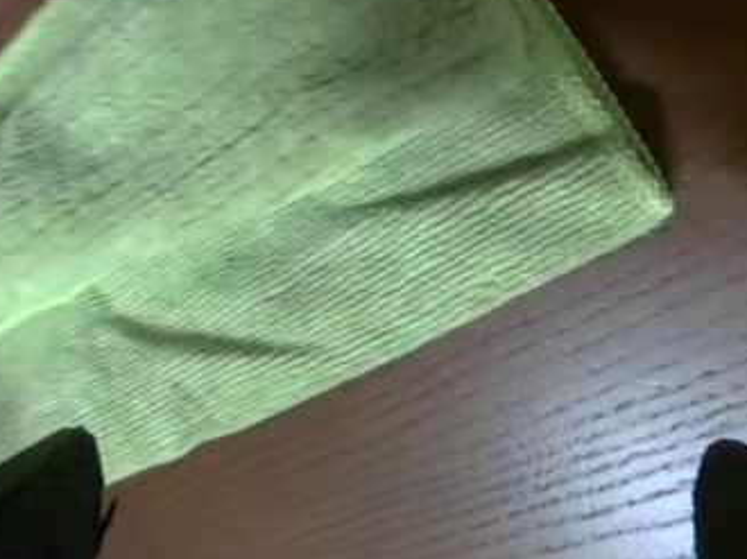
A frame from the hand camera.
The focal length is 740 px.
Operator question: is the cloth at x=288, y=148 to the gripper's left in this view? yes
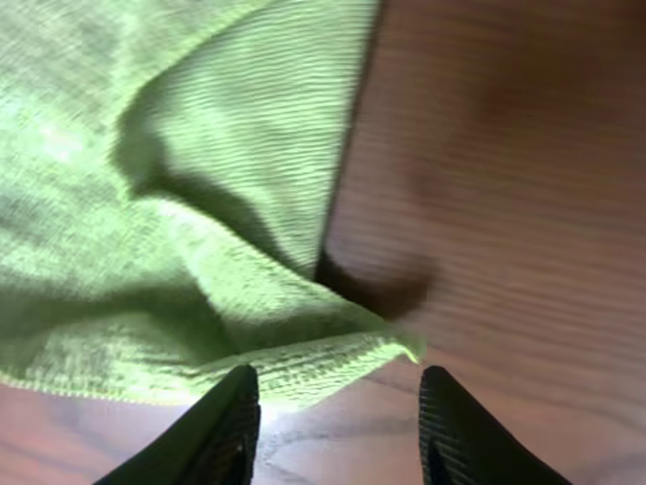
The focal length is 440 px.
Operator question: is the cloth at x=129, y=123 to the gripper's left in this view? yes
